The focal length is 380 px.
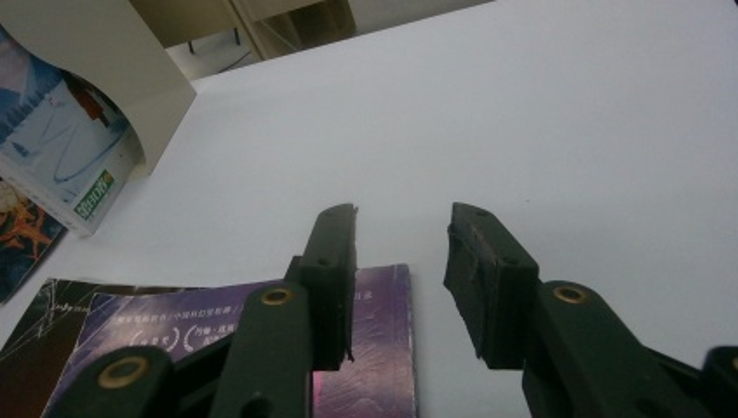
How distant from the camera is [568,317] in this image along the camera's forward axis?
6.4cm

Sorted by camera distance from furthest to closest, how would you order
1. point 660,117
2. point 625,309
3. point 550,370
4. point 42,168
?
point 42,168 → point 660,117 → point 625,309 → point 550,370

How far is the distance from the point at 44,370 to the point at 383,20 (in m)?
2.084

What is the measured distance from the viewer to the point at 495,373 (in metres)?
0.154

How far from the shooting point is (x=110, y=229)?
12.22 inches

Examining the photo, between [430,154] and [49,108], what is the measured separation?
0.284 meters

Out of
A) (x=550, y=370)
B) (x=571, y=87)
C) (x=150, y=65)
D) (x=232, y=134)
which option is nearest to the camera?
(x=550, y=370)

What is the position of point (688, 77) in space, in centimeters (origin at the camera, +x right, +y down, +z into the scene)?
(19.0, -7.8, 22.3)

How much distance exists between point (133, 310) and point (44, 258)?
16.8 cm

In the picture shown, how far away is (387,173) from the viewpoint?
250 mm

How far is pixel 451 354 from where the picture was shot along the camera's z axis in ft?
0.541

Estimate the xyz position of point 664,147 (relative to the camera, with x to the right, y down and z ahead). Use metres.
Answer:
(0.155, -0.033, 0.197)

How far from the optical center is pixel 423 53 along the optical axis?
0.334m

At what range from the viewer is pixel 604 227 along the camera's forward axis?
18.0cm

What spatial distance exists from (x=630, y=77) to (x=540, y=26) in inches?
3.80

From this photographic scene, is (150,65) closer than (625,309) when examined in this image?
No

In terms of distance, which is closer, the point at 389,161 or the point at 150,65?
the point at 389,161

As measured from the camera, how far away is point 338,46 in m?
0.396

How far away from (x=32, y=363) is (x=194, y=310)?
0.390 feet

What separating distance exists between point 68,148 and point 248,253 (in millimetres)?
183

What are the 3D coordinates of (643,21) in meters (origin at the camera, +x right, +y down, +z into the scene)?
(0.197, -0.135, 0.269)

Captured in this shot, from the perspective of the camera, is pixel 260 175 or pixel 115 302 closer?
pixel 115 302

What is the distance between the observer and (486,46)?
311 millimetres
